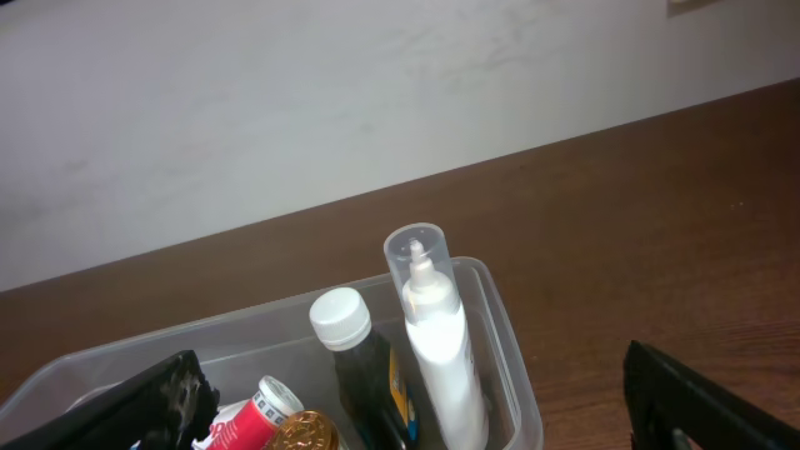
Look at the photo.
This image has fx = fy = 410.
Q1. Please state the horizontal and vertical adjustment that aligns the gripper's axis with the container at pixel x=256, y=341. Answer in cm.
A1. left 9.7; down 11.9

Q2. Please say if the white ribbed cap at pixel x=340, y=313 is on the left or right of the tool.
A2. left

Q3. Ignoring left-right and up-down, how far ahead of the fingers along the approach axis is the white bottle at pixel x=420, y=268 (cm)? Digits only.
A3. 9.6

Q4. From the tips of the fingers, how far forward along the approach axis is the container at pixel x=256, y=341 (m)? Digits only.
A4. 0.147

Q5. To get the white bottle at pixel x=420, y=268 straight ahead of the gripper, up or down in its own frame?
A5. down

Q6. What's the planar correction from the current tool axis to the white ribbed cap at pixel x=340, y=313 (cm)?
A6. left 3.0; down 6.0

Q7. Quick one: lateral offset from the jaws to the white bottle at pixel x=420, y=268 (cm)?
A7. right 1.1

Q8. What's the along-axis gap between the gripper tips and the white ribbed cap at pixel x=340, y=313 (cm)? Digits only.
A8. 10.2

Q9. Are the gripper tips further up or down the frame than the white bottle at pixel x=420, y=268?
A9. down

